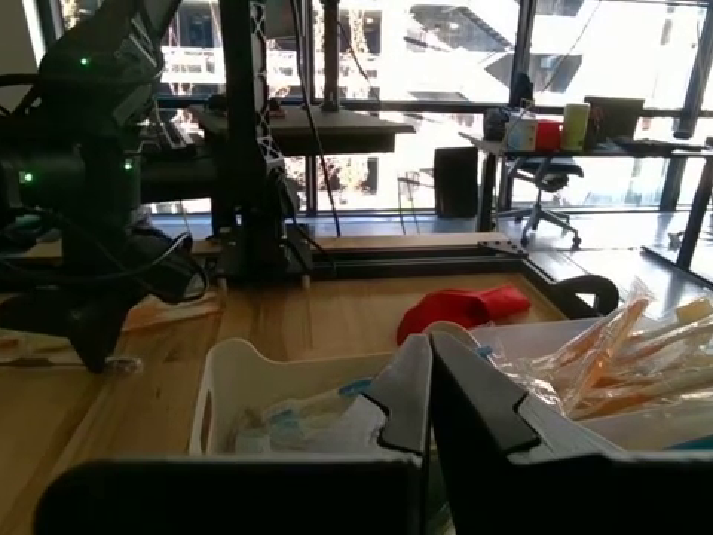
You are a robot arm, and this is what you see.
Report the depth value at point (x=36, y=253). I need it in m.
about 0.70 meters
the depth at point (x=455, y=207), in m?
about 3.44 meters
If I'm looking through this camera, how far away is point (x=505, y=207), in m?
about 3.56 meters
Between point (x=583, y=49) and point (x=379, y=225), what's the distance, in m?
about 1.93 meters
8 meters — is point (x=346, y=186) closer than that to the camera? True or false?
true
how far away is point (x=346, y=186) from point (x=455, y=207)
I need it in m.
about 0.81 meters
